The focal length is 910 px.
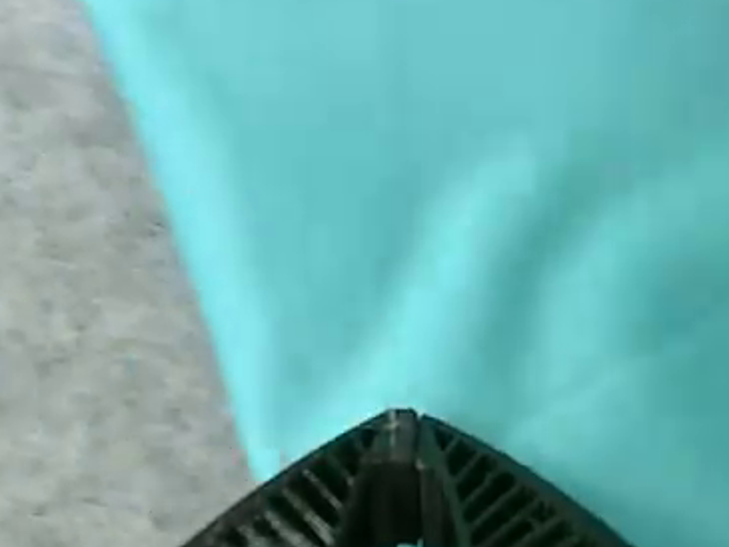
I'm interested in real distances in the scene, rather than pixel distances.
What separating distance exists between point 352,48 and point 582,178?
1.78 inches

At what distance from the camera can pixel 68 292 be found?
0.167 m

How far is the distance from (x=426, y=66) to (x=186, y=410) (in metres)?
0.073

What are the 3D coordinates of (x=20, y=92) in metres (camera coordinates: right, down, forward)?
(-0.061, -0.032, 0.170)

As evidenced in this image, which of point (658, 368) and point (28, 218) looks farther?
point (28, 218)

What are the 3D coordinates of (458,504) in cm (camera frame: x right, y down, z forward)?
(1.1, 2.7, 10.6)

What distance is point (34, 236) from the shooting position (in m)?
0.168

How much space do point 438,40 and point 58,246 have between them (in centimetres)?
7.6

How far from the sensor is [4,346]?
167 millimetres

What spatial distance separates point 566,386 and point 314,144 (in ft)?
0.194

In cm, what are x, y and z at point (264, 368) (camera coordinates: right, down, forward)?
(-1.7, 1.6, 15.7)

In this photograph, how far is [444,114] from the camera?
15.5 cm

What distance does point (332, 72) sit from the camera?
0.518ft

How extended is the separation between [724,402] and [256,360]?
0.255 ft

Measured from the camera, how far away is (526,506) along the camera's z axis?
0.103 meters

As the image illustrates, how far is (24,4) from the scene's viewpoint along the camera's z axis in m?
0.171

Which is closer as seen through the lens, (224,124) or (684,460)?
(684,460)

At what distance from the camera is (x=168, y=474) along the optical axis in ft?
0.534

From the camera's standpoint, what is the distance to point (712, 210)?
0.488ft

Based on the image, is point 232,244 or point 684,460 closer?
point 684,460
